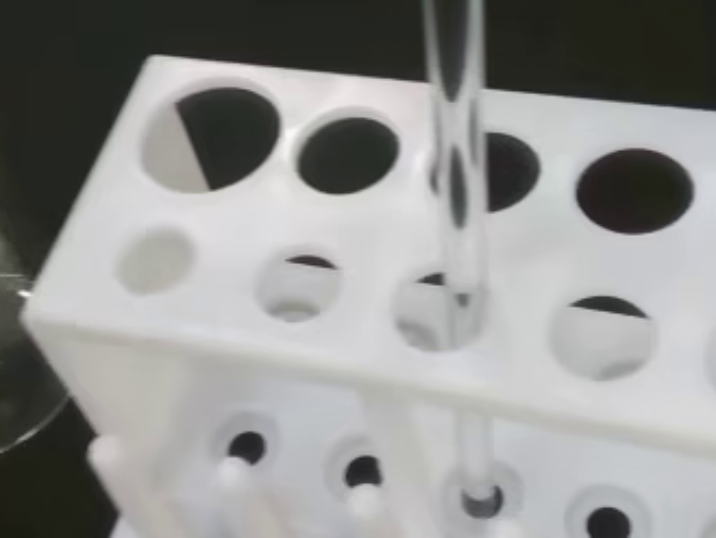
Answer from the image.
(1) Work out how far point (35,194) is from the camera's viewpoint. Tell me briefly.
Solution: Seen from the camera, point (35,194) lies at a depth of 39.6 cm.
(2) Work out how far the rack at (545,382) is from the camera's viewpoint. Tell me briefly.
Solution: Seen from the camera, the rack at (545,382) lies at a depth of 23.3 cm.
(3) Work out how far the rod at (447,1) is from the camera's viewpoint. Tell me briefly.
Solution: Seen from the camera, the rod at (447,1) lies at a depth of 18.7 cm.
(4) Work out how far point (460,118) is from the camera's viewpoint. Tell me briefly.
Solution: Seen from the camera, point (460,118) lies at a depth of 20.5 cm.
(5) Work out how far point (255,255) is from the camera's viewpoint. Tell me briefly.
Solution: Seen from the camera, point (255,255) lies at a depth of 25.9 cm.
